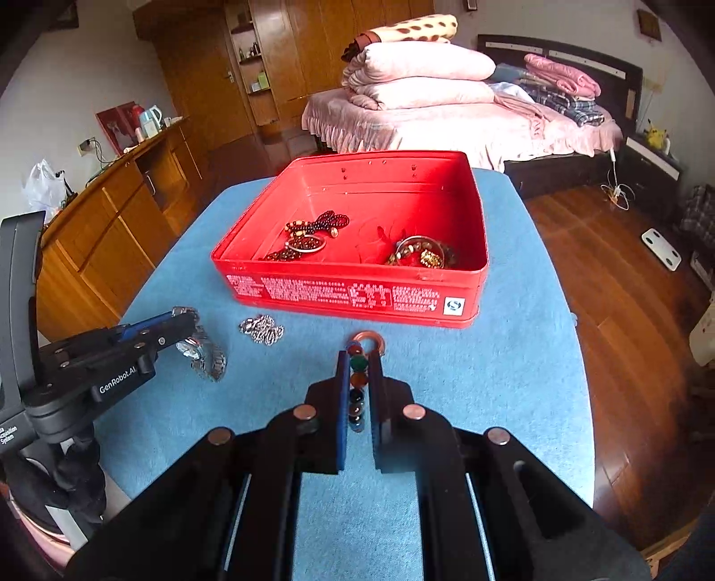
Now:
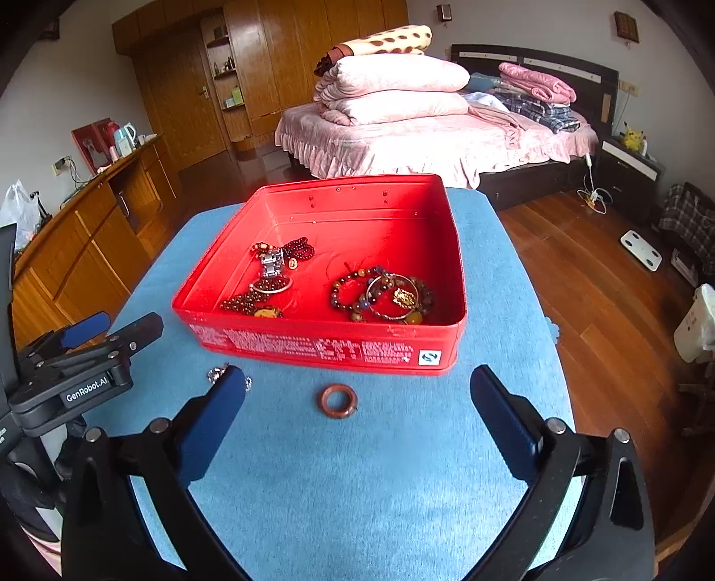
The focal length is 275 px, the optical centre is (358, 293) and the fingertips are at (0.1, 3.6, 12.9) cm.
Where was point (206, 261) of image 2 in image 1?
[245, 220]
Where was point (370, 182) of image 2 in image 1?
[400, 156]
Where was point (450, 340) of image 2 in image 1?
[473, 288]
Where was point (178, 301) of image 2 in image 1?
[217, 253]
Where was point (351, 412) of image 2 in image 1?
[379, 356]
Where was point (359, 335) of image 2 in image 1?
[390, 279]
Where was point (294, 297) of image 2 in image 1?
[327, 255]
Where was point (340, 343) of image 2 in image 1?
[372, 289]
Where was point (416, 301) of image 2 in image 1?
[442, 262]
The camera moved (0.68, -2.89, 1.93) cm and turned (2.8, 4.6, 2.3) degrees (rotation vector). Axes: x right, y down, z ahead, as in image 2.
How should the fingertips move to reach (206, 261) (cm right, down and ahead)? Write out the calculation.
In image 1: (245, 220)
Lens distortion: too large to triangulate
Depth ≈ 25.8 cm
Right of the camera ≈ -16.1 cm
Down from the camera ≈ -3.3 cm
From the fingertips = (right, down, depth) − fingertips = (-16.1, -3.3, 25.8) − (0.1, 3.6, 12.9) = (-16.2, -6.9, 12.9) cm
Between the fingers? no
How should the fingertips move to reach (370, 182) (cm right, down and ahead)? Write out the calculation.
In image 1: (400, 156)
Lens distortion: too large to triangulate
Depth ≈ 32.9 cm
Right of the camera ≈ 1.5 cm
Down from the camera ≈ -14.1 cm
From the fingertips = (right, down, depth) − fingertips = (1.5, -14.1, 32.9) − (0.1, 3.6, 12.9) = (1.4, -17.7, 20.0) cm
Between the fingers? no
